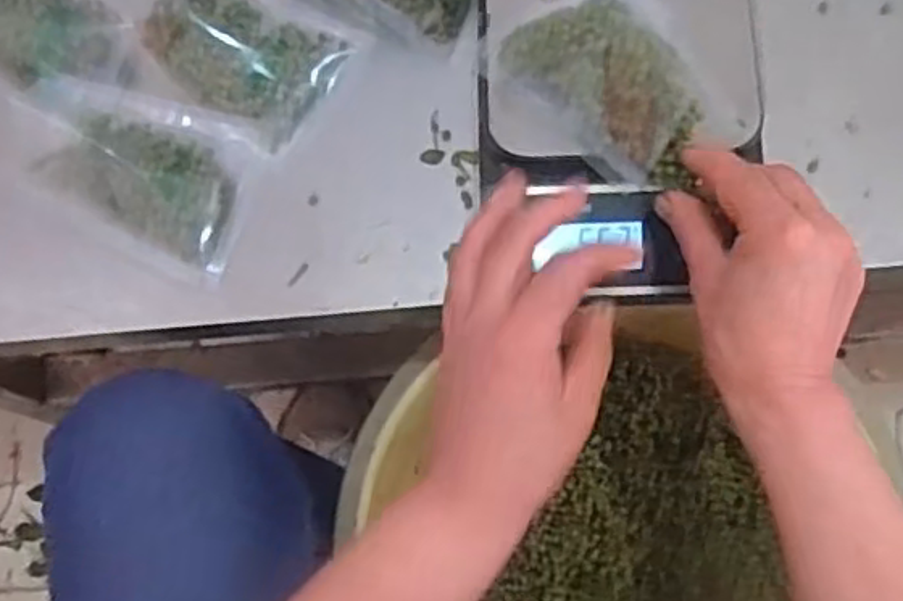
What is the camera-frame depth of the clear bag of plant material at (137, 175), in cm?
53.4
